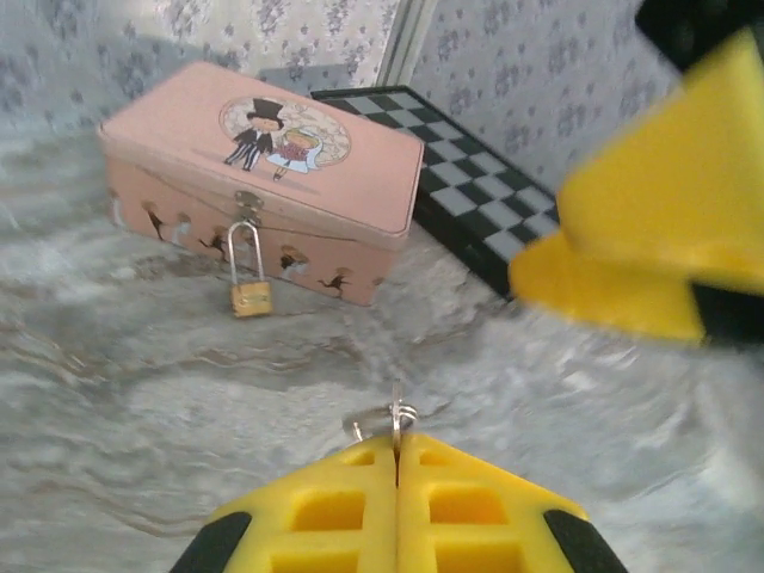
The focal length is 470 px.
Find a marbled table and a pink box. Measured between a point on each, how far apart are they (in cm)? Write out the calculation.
Marbled table: pixel (130, 394), depth ≈ 29.9 cm
Pink box: pixel (324, 167), depth ≈ 39.6 cm
Difference across the image ≈ 20.3 cm
Depth difference = 39.6 - 29.9 = 9.7 cm
Straight-line distance = sqrt(difference across the image^2 + depth difference^2) = sqrt(20.3^2 + 9.7^2) = 22.5 cm
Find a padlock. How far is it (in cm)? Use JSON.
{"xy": [250, 295], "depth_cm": 36.2}
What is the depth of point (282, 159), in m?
0.39
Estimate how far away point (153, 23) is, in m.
0.48
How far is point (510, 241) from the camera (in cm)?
48.8
